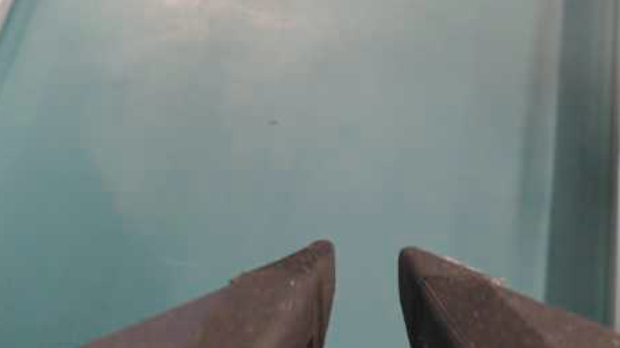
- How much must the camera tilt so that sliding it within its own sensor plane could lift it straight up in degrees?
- 61°
